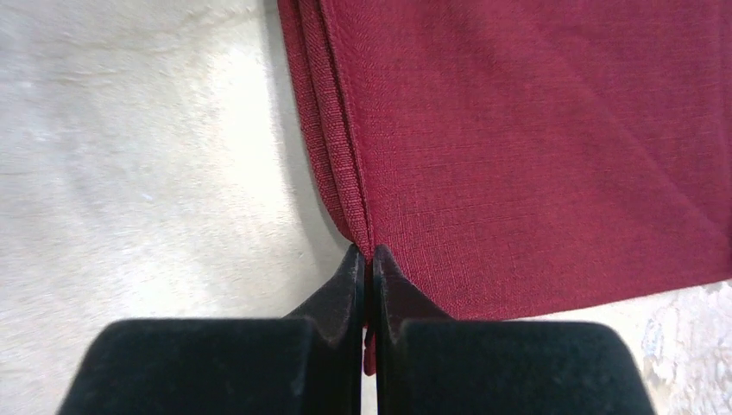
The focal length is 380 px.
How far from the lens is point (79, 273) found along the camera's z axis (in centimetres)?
14.0

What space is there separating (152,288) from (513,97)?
178 mm

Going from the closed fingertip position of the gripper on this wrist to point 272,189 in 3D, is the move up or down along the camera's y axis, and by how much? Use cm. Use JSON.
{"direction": "up", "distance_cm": 2.5}

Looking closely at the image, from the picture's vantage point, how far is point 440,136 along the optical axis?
17.1 cm

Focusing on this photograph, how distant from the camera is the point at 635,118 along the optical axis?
0.197m

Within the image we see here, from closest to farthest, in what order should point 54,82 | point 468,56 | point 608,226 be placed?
point 54,82
point 468,56
point 608,226

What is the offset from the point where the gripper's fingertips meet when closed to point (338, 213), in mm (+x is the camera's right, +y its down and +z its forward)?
(-13, -15, 6)

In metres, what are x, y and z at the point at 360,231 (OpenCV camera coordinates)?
(-0.005, 0.007, 0.151)

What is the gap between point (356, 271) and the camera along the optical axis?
11.2 centimetres

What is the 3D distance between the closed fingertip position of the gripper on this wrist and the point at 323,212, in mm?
28

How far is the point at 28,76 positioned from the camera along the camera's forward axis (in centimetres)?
13.0

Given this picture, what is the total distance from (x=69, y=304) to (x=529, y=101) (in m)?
0.213

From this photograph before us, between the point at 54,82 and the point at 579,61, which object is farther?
the point at 579,61

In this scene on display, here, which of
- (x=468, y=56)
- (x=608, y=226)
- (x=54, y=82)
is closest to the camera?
(x=54, y=82)

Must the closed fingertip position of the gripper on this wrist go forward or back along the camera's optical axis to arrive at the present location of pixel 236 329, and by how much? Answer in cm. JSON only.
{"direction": "back", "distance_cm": 11.6}

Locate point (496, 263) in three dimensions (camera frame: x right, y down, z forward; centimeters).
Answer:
(6.0, 2.4, 18.3)

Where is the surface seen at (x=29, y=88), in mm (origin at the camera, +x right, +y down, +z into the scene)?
(-121, -44, 131)

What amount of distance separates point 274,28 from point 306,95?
0.096 ft

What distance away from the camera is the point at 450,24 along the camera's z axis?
165 millimetres

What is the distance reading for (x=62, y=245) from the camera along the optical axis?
0.451ft

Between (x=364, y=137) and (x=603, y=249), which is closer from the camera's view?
(x=364, y=137)

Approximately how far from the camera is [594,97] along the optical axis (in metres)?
0.189

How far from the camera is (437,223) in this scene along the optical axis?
0.174 m

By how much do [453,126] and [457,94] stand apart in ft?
0.048

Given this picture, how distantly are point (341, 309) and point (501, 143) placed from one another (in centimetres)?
12.9

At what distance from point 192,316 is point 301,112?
9.4 centimetres
